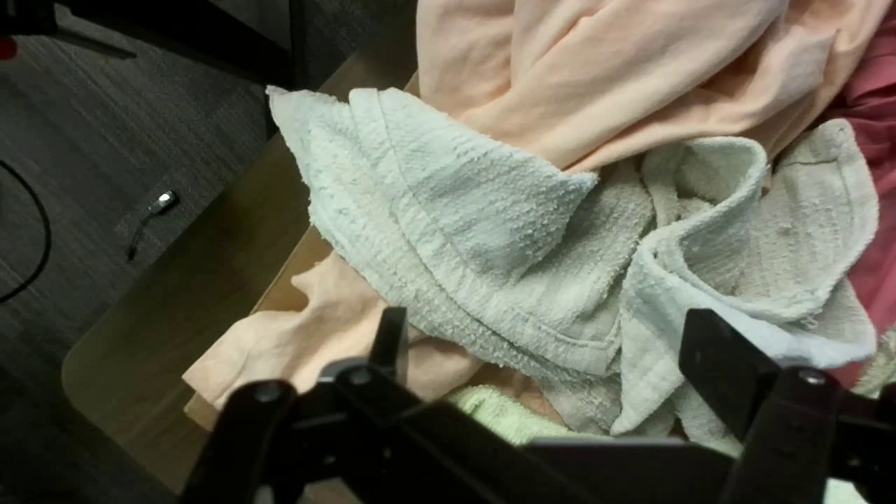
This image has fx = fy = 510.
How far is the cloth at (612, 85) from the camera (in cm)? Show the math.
True size ~ 18.0 cm
Edge pixels: (420, 85), (842, 85)
Size in pixels = 842 - 420 = 422 px
Distance from the camera = focal length * true size / size in pixels = 510 * 18.0 / 422 = 21.8 cm
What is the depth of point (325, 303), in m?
0.23
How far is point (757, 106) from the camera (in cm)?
20.2
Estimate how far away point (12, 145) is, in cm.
123.1
